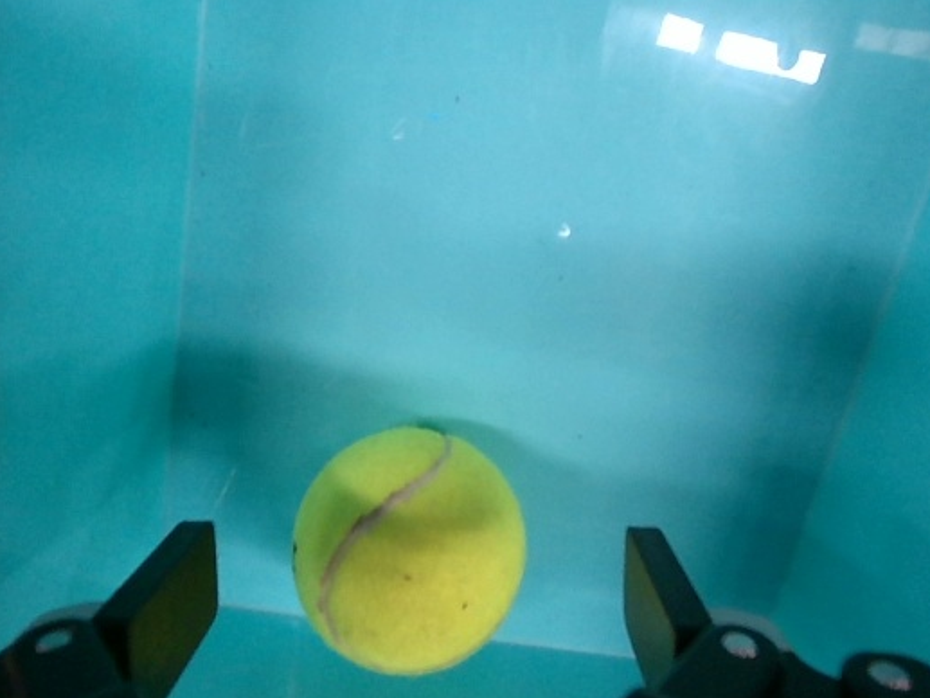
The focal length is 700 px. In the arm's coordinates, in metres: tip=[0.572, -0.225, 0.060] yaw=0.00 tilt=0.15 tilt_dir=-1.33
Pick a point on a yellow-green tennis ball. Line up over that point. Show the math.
Yellow-green tennis ball: pixel (409, 547)
Where the gripper would land: (426, 528)
Gap right in the image ≈ -0.004 m
Gap up in the image ≈ -0.004 m
Image right, in the arm's axes = (cos(yaw), sin(yaw)) = (cos(0.00), sin(0.00)) = (1.000, 0.000)
Image up, in the arm's axes = (-sin(yaw), cos(yaw)) = (0.000, 1.000)
Move = gap right × image right + gap up × image up = -0.004 × (1.000, 0.000) + (-0.004) × (0.000, 1.000) = (-0.004, -0.004) m
Target = tip + move = (0.572, -0.225) + (-0.004, -0.004) = (0.568, -0.229) m
Length of the move = √((-0.004)² + (-0.004)²) = 0.006 m
Already lined up (within 0.02 m)? 0.006 < 0.02, so yes
